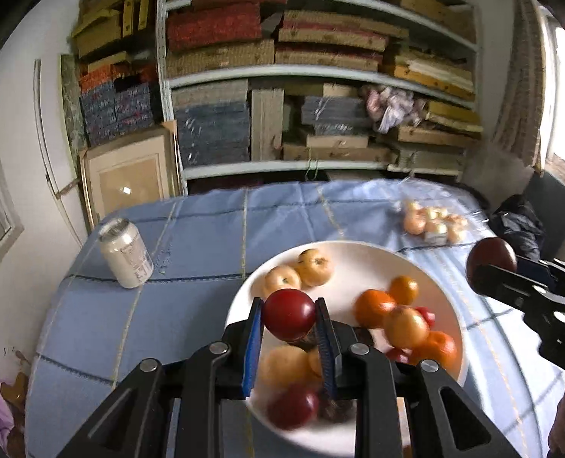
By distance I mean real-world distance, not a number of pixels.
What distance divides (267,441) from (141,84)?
1.462 meters

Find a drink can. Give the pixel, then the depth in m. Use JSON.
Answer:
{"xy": [127, 253], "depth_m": 0.257}

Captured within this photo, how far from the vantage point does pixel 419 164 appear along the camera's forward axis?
1.180 metres

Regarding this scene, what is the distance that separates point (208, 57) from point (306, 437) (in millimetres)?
1265

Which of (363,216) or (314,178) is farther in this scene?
(314,178)

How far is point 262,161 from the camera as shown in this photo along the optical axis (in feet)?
4.054

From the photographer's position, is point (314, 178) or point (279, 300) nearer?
point (279, 300)

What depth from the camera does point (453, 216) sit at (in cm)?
37.5

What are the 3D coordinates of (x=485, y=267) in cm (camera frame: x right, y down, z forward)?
(12.1, 2.0, 9.8)

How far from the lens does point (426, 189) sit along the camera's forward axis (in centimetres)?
51.4

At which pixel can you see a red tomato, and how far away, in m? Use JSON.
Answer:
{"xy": [288, 313], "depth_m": 0.105}

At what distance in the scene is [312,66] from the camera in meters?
0.936

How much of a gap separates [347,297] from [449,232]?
252mm

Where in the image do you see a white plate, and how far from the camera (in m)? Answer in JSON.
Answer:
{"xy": [364, 253], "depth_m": 0.298}

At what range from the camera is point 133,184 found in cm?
103.3

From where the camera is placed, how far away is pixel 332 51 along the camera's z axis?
0.920 m

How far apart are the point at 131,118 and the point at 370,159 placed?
138.5 centimetres

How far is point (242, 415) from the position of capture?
16.1 centimetres

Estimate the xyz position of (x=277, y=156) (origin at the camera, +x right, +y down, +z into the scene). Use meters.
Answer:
(-0.031, -0.401, 1.244)

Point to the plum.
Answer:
(491, 255)

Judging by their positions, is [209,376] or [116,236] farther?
[116,236]
